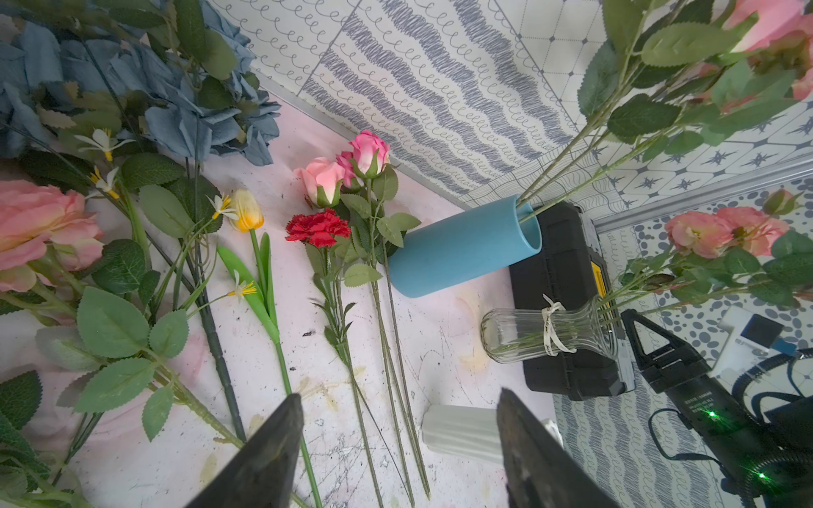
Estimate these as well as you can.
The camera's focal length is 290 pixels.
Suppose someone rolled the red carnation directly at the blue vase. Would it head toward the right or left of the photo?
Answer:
Right.
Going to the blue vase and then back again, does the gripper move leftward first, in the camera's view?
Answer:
No.
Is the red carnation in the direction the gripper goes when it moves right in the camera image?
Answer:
No.
